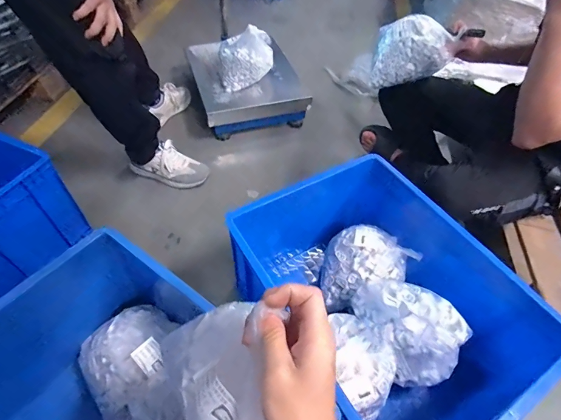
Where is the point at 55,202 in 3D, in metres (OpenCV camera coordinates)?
(-0.540, -0.018, 0.813)

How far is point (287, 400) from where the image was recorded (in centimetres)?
24.7

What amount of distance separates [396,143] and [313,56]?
1.209m

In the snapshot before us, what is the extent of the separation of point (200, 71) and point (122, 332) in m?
1.020

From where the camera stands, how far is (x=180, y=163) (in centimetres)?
106.6

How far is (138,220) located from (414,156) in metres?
0.940

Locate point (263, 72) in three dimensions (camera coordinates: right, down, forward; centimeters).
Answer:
(-6.2, -49.5, 121.8)

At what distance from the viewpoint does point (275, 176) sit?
4.088ft

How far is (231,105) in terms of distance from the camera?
1.235 metres

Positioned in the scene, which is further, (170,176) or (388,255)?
(170,176)

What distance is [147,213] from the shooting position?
1066mm

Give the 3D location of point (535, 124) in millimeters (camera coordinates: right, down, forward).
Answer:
(536, -179, 711)

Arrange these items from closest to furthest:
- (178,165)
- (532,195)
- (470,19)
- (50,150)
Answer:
(532,195)
(178,165)
(50,150)
(470,19)

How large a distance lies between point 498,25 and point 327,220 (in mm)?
1295

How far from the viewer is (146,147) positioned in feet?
3.395

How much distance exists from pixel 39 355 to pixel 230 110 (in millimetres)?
878

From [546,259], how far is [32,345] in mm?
1206

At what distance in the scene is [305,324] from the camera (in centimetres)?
26.7

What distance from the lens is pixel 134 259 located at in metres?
0.801

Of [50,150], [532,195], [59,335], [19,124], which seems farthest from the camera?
[19,124]

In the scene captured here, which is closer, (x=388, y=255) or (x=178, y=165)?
(x=388, y=255)

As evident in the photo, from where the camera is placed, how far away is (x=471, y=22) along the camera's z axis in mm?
1477

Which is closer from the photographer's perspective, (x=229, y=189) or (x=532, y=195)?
(x=532, y=195)
